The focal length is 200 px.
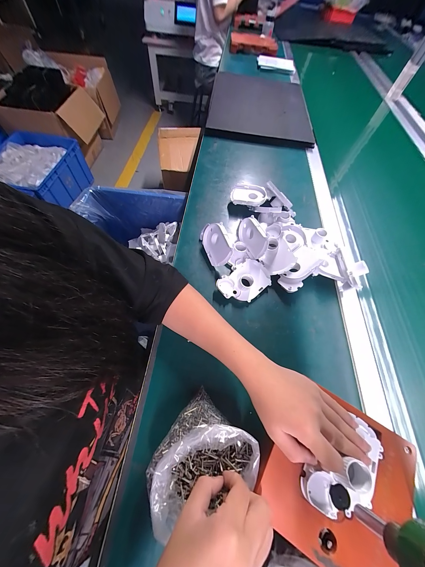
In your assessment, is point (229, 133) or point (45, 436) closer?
point (45, 436)

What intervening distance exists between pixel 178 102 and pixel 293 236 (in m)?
2.122

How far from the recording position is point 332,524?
201mm

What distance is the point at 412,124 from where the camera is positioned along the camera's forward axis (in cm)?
84.3

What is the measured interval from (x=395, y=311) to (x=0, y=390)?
6.393 ft

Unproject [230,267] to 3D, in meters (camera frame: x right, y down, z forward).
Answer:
(0.038, -0.035, 0.423)

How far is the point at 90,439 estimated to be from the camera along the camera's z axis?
0.621ft

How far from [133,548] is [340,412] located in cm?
29.4

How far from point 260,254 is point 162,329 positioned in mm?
236

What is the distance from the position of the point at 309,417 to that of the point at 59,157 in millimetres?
1678

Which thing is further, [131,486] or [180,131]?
[180,131]

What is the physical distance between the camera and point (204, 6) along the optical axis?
102.3cm

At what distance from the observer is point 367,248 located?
1334 mm

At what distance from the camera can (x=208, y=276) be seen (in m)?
0.415

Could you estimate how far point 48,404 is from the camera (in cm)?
16.2

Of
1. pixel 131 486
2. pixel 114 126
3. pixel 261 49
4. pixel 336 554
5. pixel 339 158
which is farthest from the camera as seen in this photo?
pixel 114 126

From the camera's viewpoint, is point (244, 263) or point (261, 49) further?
point (261, 49)

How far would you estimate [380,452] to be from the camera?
0.756 ft

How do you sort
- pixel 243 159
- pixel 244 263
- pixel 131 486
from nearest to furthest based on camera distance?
pixel 131 486 → pixel 244 263 → pixel 243 159

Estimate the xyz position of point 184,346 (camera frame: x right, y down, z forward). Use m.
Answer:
(-0.049, 0.109, 0.344)

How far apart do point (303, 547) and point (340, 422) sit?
11.8 centimetres

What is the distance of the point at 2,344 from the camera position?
0.143 meters

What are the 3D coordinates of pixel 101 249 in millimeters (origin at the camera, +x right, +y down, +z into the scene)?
(-128, -39, 227)
